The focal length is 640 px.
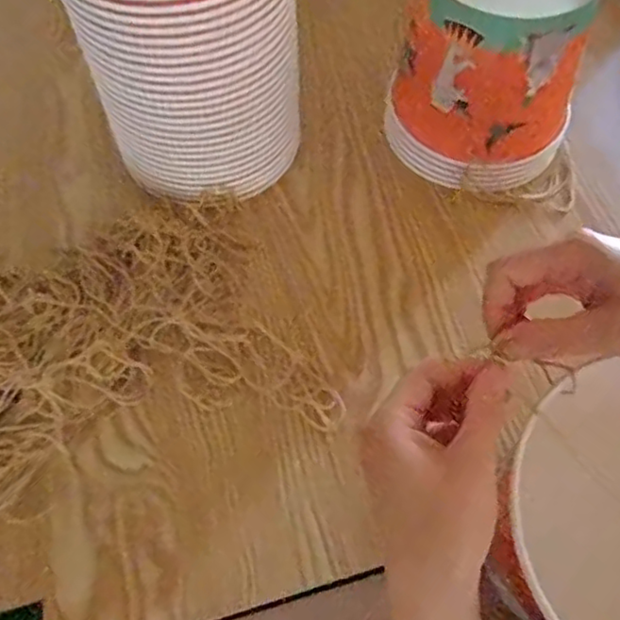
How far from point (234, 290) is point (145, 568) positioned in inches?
7.93

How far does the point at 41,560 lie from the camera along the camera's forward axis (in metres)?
0.413

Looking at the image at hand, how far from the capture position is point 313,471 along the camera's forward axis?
0.440m

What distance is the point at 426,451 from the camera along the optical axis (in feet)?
0.964

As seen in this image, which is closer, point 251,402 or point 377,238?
point 251,402

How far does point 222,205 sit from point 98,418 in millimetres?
198

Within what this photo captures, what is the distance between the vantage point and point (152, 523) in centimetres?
42.8

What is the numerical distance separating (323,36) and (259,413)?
0.658m

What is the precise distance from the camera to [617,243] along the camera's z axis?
0.996 feet

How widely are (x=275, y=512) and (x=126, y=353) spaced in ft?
0.504

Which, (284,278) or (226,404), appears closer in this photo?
(226,404)

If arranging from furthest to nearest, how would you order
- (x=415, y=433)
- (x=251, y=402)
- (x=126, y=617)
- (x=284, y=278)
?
(x=284, y=278) → (x=251, y=402) → (x=126, y=617) → (x=415, y=433)

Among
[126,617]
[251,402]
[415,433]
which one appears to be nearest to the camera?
[415,433]

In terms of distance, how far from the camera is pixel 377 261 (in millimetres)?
522

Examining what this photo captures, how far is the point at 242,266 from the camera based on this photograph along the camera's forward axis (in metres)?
0.512

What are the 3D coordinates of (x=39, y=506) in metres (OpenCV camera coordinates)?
(-0.175, 0.126, 0.424)

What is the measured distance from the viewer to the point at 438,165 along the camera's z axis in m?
0.540

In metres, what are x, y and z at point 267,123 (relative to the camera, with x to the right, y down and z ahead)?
(-0.034, -0.152, 0.508)

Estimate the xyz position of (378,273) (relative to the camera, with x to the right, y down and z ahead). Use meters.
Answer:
(0.056, -0.030, 0.518)

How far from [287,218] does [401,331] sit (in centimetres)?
14.0

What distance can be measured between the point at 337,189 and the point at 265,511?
27.3 cm

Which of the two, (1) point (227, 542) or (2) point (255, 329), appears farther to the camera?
(2) point (255, 329)

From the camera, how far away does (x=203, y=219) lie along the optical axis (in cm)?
52.3
